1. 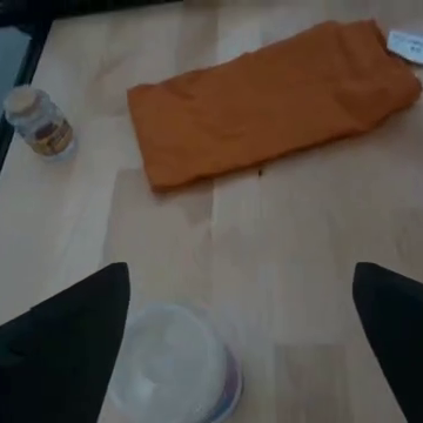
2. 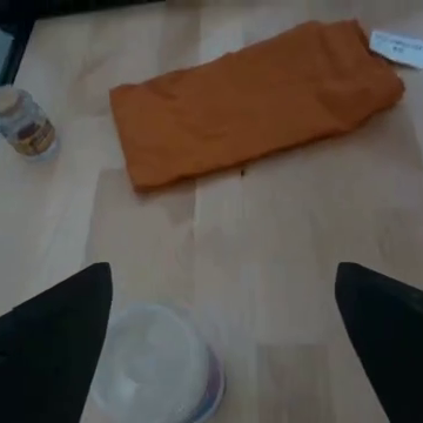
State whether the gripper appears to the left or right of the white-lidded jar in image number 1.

Right.

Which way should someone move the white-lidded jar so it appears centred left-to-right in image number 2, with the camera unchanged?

Right.

